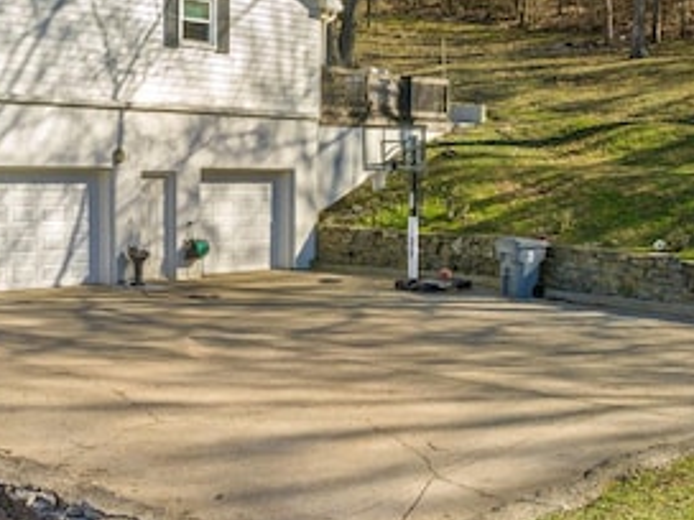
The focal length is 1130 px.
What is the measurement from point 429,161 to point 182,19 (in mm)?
5409

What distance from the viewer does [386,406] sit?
908 centimetres

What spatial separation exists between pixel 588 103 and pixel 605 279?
10035 mm

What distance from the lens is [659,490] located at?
6.58 meters

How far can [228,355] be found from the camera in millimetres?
11476

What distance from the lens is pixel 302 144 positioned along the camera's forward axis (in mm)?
20028

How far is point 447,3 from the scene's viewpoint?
43.9m

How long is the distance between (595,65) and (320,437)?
2411 cm

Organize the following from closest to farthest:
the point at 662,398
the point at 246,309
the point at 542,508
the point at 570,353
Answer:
the point at 542,508 → the point at 662,398 → the point at 570,353 → the point at 246,309

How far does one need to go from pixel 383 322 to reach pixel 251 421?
5.41 m

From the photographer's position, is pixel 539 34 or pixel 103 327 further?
pixel 539 34

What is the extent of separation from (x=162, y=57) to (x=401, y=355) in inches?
325

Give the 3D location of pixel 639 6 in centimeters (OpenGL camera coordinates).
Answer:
(750, 653, -2962)

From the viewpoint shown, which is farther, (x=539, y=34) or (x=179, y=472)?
(x=539, y=34)

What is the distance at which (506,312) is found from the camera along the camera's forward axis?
1463 cm

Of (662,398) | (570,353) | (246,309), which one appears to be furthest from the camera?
(246,309)

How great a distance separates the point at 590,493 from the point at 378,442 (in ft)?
6.08

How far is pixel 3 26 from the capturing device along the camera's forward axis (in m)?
15.6

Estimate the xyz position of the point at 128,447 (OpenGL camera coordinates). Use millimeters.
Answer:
(-1518, -1304, -7753)

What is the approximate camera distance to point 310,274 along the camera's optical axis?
19319mm

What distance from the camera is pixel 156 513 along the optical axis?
606cm

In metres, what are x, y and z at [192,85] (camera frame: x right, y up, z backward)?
(-2.51, 2.83, -18.27)

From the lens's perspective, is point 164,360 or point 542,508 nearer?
point 542,508
